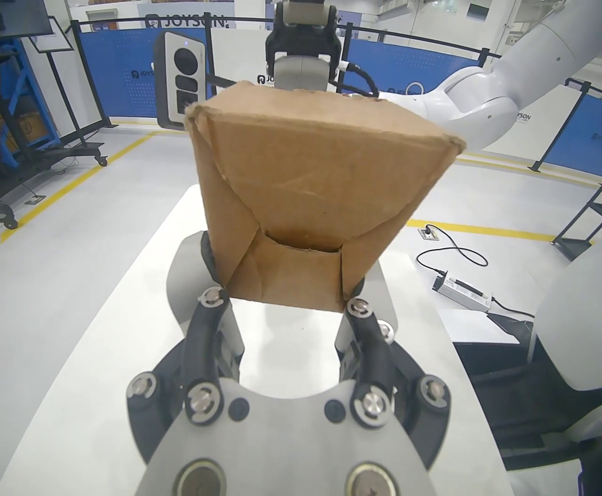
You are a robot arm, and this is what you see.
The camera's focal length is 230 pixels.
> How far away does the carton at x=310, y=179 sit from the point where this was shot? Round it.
That's 3 inches.
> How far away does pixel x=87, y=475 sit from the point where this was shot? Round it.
That's 8 inches.
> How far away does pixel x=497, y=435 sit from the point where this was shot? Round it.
That's 21 inches.
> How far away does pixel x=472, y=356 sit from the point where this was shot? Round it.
That's 25 inches.
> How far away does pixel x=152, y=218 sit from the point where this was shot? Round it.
That's 59 inches.
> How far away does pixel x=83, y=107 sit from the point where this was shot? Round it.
That's 98 inches.
